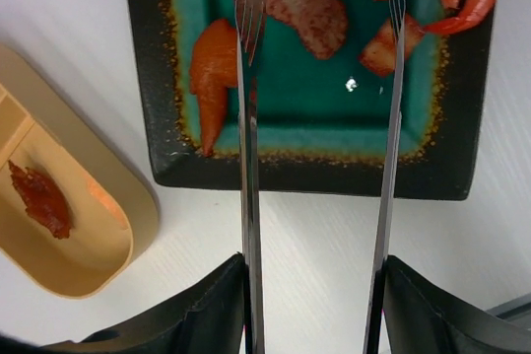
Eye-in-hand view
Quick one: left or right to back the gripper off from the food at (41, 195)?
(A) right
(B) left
(A)
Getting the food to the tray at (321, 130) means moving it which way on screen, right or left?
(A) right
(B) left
(A)
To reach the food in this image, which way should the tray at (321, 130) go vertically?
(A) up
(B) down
(B)
